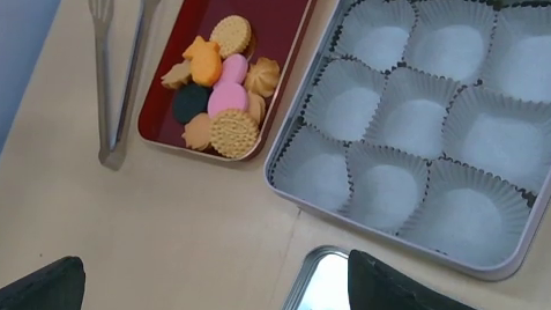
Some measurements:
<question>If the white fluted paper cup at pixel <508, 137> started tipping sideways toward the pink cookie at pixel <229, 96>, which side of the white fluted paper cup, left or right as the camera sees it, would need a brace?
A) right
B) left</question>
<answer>B</answer>
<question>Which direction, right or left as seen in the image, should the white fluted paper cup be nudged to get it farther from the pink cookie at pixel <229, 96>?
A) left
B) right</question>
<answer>B</answer>
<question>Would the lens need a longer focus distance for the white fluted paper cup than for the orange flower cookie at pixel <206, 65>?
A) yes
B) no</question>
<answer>B</answer>
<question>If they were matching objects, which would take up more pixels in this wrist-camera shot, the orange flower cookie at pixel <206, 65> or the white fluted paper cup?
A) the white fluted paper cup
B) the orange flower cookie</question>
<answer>A</answer>
